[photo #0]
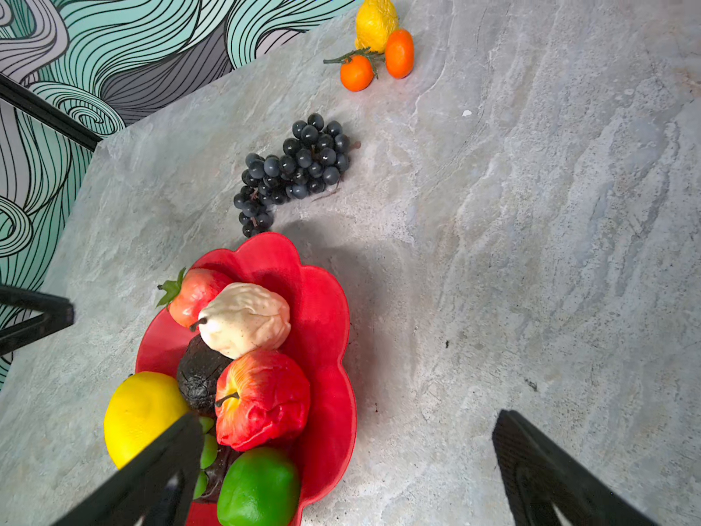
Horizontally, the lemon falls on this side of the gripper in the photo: left
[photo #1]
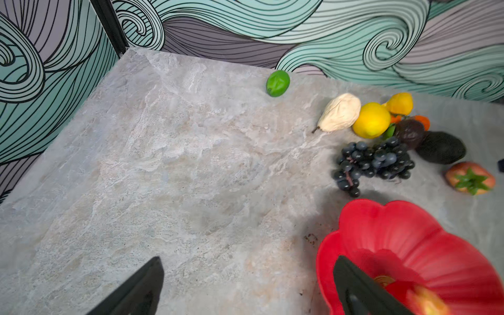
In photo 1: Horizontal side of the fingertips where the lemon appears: right
